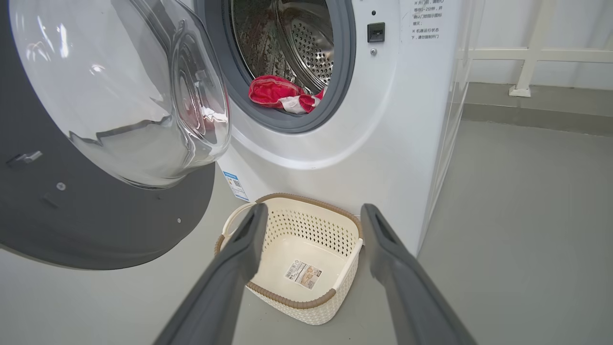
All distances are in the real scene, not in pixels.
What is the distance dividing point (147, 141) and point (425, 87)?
12.90 inches

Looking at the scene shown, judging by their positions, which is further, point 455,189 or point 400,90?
point 455,189

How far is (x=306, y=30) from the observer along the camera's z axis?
0.634 meters

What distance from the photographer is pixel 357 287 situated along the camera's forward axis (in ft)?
1.610

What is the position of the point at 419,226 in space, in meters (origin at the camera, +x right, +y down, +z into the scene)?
(0.202, 0.099, 0.418)

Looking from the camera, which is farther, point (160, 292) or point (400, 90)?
point (160, 292)

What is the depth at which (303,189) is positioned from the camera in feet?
1.788

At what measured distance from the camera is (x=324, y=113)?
406mm

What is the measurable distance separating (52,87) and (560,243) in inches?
33.12

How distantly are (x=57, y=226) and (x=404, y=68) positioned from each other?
379 mm

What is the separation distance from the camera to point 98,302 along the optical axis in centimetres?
58.0

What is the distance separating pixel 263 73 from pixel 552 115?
0.959m

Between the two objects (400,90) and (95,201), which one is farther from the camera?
(400,90)

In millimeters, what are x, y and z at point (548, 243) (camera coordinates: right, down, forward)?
(520, 155, 485)

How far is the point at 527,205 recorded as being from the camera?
57.0 centimetres

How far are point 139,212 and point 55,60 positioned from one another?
6.41 inches

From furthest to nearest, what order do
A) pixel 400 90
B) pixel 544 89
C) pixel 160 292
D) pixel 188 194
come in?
pixel 544 89 > pixel 160 292 > pixel 188 194 > pixel 400 90

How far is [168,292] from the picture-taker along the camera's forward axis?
567 millimetres

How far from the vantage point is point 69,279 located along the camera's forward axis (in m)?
0.662

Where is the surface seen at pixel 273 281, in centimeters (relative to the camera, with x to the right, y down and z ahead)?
(-7.3, 24.9, 53.1)

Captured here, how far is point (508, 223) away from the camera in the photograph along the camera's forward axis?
0.544 m

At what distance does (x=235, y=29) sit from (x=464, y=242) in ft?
2.284

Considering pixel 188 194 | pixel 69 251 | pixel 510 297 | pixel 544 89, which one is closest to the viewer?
pixel 69 251
